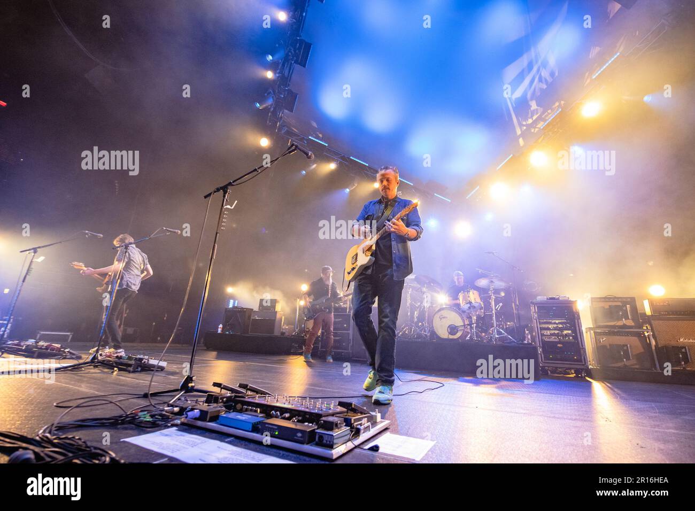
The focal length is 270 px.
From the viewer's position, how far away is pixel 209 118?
21.2ft

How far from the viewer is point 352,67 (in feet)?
20.8

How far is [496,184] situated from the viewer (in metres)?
9.57

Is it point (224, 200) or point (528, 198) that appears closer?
point (224, 200)

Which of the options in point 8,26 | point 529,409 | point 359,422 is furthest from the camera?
point 8,26

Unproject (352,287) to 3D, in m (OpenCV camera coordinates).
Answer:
(0.12, 0.84, 7.27)

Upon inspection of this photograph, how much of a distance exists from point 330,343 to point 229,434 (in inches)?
200

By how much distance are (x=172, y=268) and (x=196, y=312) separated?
158 centimetres

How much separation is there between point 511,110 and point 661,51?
2.61 metres

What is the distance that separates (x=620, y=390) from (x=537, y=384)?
830 millimetres

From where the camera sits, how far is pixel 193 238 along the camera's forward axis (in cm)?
826

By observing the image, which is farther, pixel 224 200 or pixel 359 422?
pixel 224 200

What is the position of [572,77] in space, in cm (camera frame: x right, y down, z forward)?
(495, -392, 606)

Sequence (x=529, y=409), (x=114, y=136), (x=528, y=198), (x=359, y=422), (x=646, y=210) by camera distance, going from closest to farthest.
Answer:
(x=359, y=422)
(x=529, y=409)
(x=114, y=136)
(x=646, y=210)
(x=528, y=198)

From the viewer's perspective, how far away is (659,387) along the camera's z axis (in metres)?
3.69

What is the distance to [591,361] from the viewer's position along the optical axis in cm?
579

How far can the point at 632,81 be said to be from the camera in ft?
18.6

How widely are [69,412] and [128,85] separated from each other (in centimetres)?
634

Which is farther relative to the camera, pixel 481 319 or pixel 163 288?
pixel 163 288

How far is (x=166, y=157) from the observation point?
22.0 ft

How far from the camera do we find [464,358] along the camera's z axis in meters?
4.73

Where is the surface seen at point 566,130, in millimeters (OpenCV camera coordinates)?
(5642, -3217, 7086)

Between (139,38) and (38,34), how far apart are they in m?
1.36
